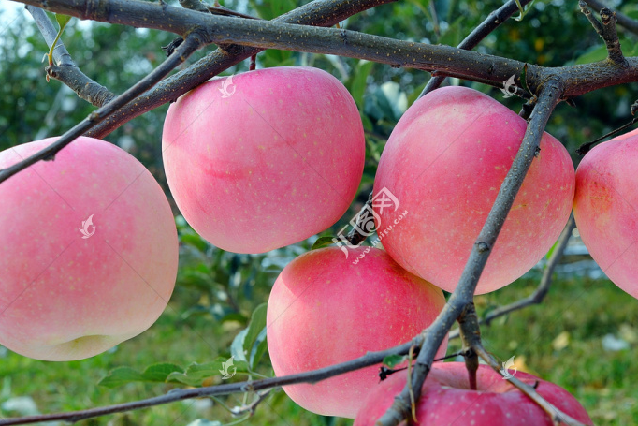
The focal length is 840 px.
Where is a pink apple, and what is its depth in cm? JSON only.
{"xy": [466, 188], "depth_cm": 36.5}
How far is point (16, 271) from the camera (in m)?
0.340
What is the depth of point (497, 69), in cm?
36.0
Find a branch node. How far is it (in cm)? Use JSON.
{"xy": [606, 33], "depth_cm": 36.6}
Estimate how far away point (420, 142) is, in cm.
37.8
